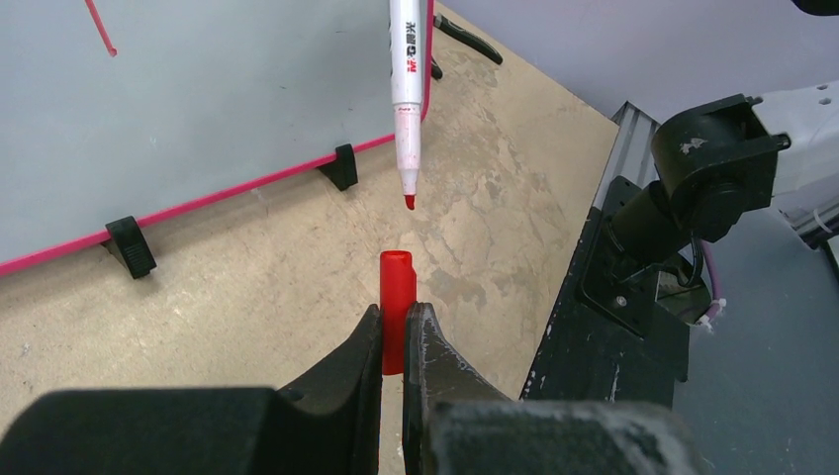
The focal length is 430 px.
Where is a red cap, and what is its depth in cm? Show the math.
Location: (397, 276)
Endpoints: (398, 250), (398, 373)
Span in the image = 373 - 250 = 123 px
Actual span ≈ 3.9 cm
Distance = focal length · actual span / span in the image = 430 · 3.9 / 123 = 13.6 cm
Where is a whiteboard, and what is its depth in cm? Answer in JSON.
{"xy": [242, 83], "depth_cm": 24.7}
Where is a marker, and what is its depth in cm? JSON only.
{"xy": [406, 39], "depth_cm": 13.1}
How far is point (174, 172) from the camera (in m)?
0.241
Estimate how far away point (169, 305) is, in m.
0.240
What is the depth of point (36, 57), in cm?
18.0
